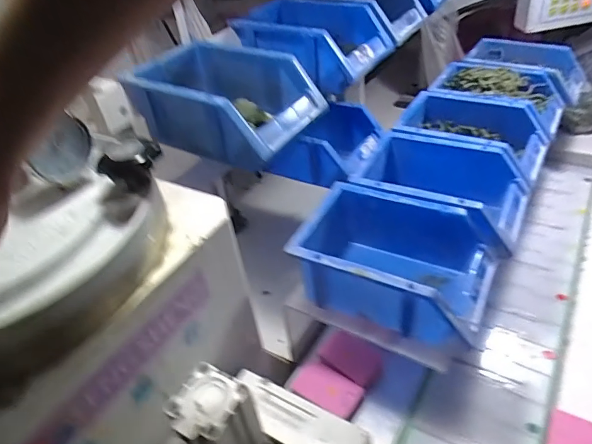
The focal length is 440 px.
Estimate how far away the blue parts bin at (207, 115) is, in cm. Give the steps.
Edges: (119, 78), (327, 108)
Physical span ≈ 22.3 cm
Apparent span = √((327 − 119)² + (108 − 78)²) = 210 px
Depth = focal length × physical span / apparent span = 440 × 22.3 / 210 = 46.7 cm
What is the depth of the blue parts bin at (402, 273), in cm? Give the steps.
Edges: (287, 241), (487, 299)
Physical span ≈ 21.1 cm
Apparent span = √((487 − 287)² + (299 − 241)²) = 208 px
Depth = focal length × physical span / apparent span = 440 × 21.1 / 208 = 44.6 cm
